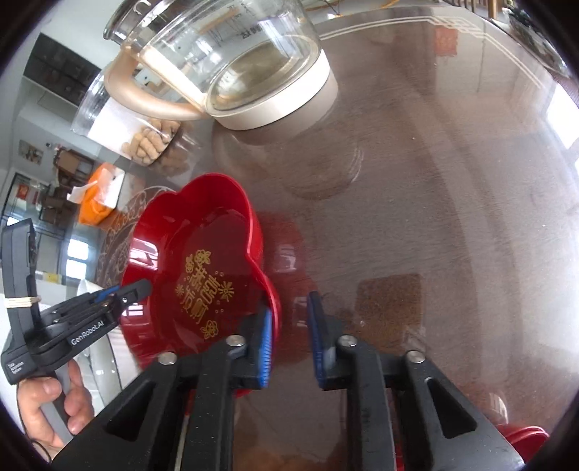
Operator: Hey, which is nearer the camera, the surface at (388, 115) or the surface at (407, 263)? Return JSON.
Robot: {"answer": "surface at (407, 263)"}
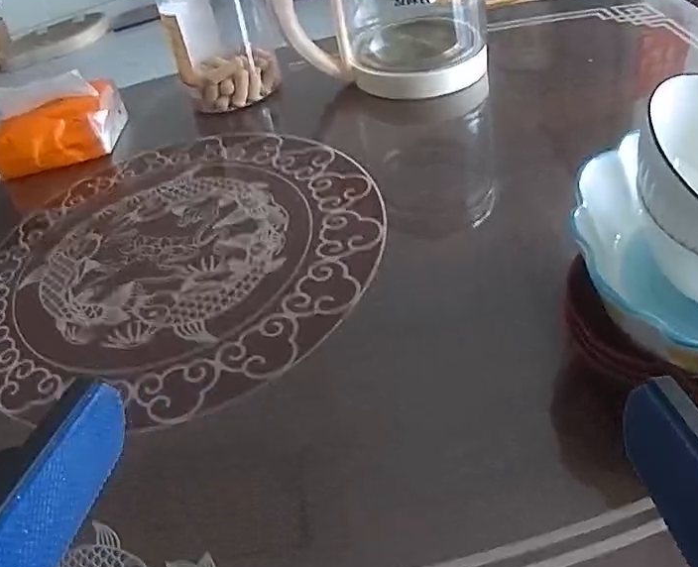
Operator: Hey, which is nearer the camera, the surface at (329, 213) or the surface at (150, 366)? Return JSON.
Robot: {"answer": "surface at (150, 366)"}
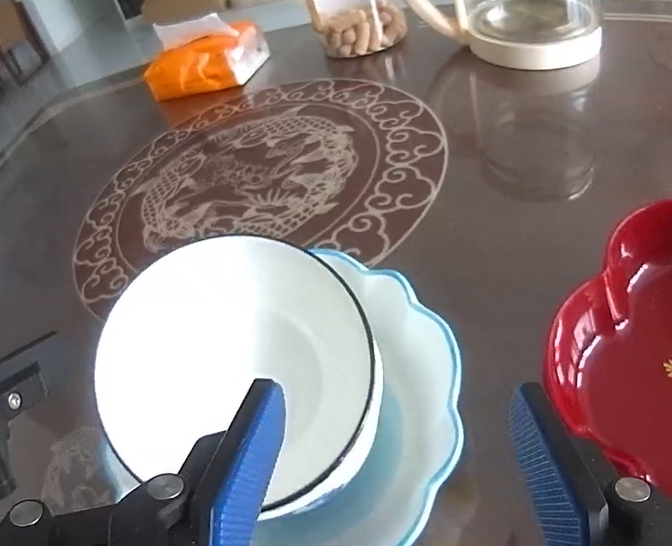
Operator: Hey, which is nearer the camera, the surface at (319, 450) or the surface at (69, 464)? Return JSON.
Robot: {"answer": "surface at (319, 450)"}
